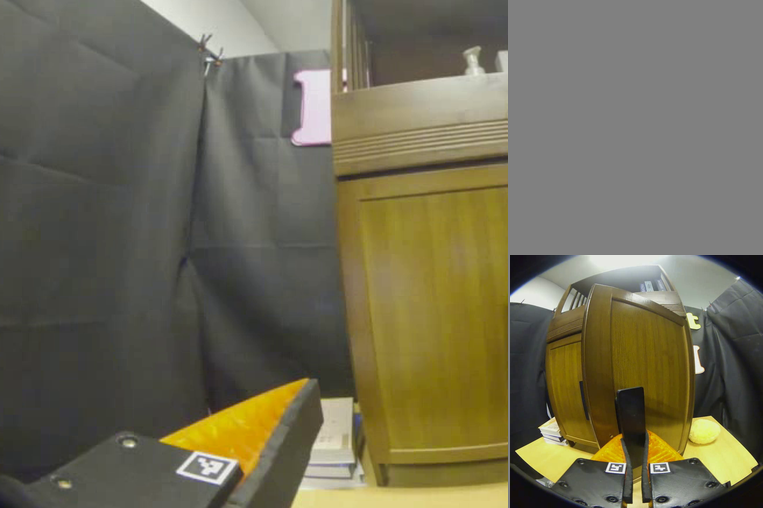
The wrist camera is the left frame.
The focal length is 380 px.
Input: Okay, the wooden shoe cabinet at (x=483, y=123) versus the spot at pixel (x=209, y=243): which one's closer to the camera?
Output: The wooden shoe cabinet at (x=483, y=123) is closer to the camera.
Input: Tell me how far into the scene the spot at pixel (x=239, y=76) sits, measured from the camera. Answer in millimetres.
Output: The spot at pixel (x=239, y=76) sits about 1378 millimetres away.
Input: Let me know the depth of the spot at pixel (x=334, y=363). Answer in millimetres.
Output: 1170 millimetres.
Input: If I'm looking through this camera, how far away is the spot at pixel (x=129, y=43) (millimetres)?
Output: I'd say 1053 millimetres.
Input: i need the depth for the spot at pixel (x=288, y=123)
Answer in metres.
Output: About 1.285 metres from the camera.
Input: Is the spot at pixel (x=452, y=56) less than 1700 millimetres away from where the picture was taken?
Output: Yes
